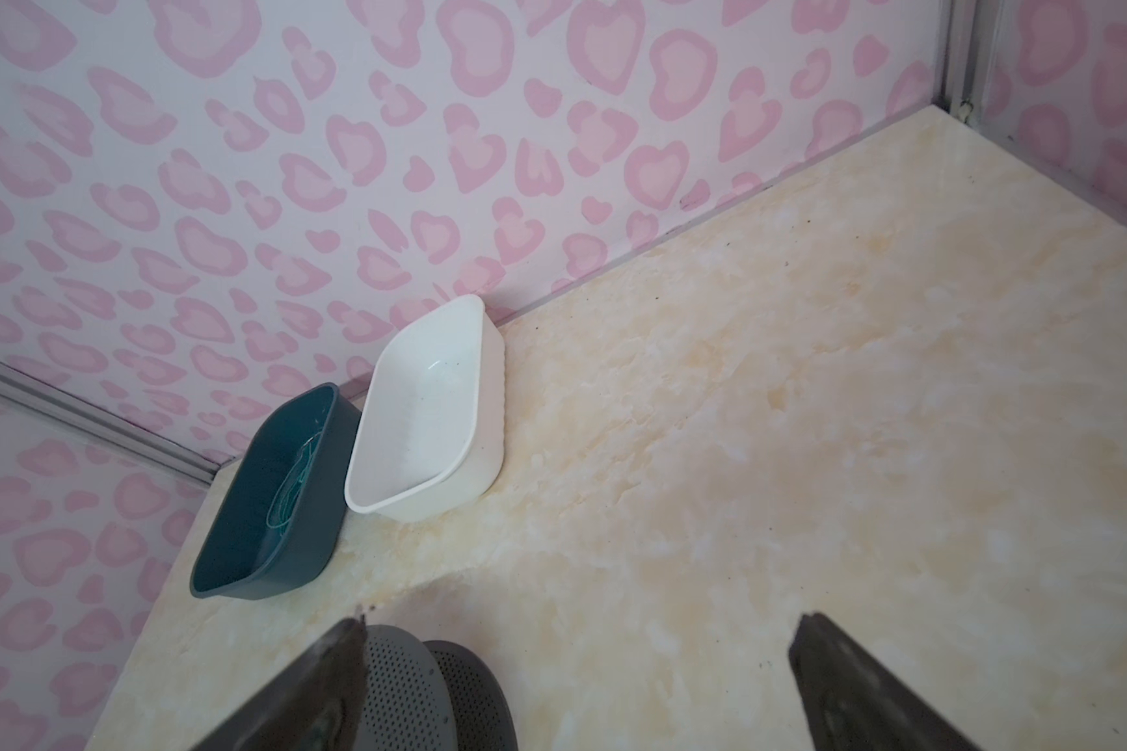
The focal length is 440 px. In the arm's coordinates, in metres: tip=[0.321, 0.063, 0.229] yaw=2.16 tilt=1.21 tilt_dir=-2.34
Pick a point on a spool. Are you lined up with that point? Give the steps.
Spool: pixel (423, 703)
Going straight down, the gripper lands at: (763, 721)
Gap right in the image ≈ -0.187 m
Gap up in the image ≈ 0.011 m
Image right, in the arm's axes = (cos(yaw), sin(yaw)) = (cos(2.16), sin(2.16)) = (-0.556, 0.831)
Image up, in the arm's axes = (-sin(yaw), cos(yaw)) = (-0.831, -0.556)
Move = gap right · image right + gap up · image up = -0.187 · (-0.556, 0.831) + 0.011 · (-0.831, -0.556) = (0.095, -0.162) m
New position = tip + move = (0.321, 0.063) + (0.095, -0.162) = (0.416, -0.099) m
Length of the move = √(0.095² + (-0.162)²) = 0.188 m
Lined up (within 0.02 m)? 0.188 ≥ 0.02, so no
